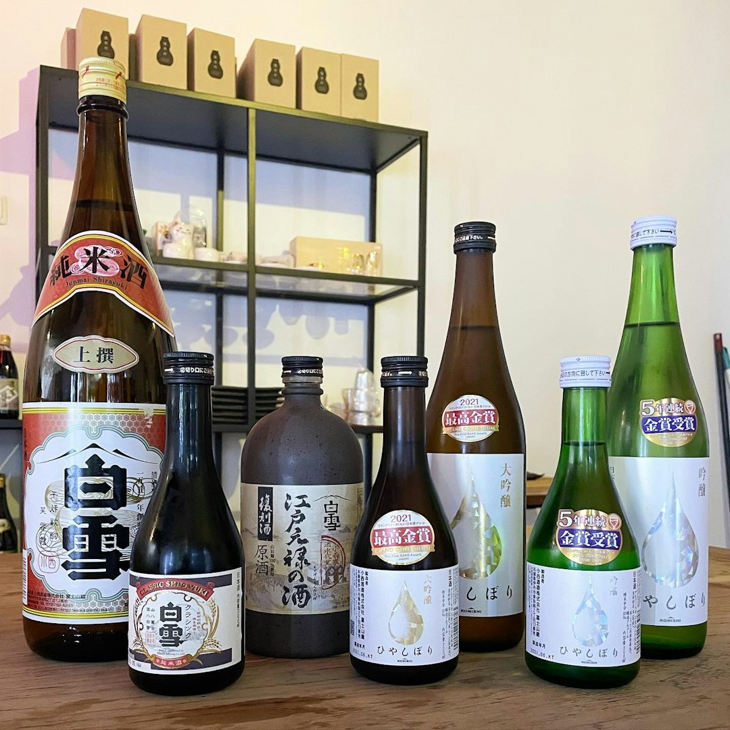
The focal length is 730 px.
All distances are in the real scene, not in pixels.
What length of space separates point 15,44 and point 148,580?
6.41ft

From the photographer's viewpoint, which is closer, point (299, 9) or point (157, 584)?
point (157, 584)

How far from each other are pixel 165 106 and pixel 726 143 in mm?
2222

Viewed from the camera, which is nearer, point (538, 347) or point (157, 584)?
point (157, 584)

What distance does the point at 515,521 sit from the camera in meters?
0.54

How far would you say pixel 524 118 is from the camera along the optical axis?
8.23 ft

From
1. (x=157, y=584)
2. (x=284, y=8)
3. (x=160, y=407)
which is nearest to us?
(x=157, y=584)

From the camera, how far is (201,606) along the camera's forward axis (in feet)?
1.36

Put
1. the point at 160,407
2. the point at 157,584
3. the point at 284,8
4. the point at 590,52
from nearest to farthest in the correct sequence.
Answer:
1. the point at 157,584
2. the point at 160,407
3. the point at 284,8
4. the point at 590,52

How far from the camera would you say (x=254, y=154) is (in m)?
1.86

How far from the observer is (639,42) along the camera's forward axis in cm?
271

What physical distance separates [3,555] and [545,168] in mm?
2141

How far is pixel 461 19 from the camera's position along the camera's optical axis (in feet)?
7.93

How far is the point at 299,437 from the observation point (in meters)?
0.50

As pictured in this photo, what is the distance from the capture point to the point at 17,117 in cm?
191

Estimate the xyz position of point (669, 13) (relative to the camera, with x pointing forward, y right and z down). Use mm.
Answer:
(2793, 1158, -1336)

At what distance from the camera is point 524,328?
2.49m

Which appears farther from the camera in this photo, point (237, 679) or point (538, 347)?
point (538, 347)

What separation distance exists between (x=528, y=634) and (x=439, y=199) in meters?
2.04

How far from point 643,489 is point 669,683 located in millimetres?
125

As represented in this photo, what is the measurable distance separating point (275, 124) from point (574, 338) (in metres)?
1.26

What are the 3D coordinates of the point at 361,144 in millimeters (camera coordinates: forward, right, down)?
(2100, -11, -629)

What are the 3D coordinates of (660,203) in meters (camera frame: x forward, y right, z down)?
(2.74, 1.10, -0.60)
